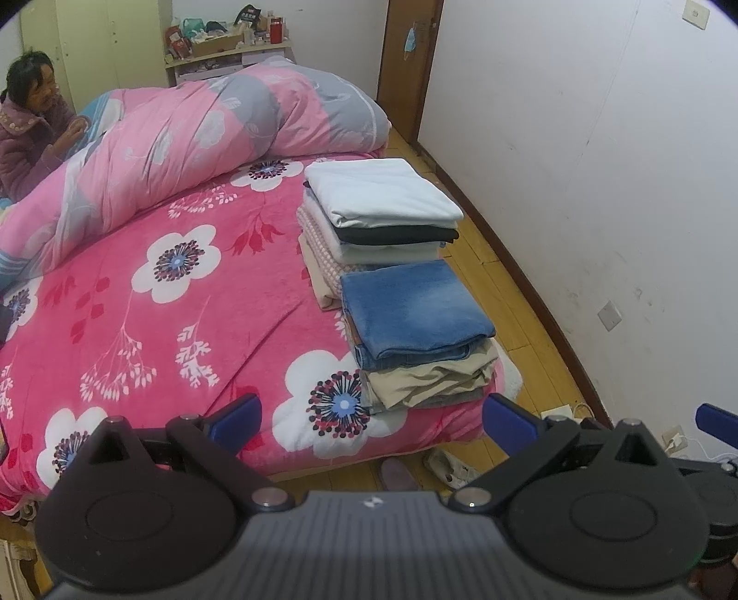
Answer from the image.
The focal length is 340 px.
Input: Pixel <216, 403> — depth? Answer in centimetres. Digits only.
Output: 55.9
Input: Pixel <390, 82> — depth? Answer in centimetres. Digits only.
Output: 209.0
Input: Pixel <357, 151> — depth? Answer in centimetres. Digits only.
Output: 107.2
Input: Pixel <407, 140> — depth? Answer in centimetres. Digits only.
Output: 210.3
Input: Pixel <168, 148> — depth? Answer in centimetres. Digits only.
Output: 74.8
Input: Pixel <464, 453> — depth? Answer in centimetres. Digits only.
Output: 104.1
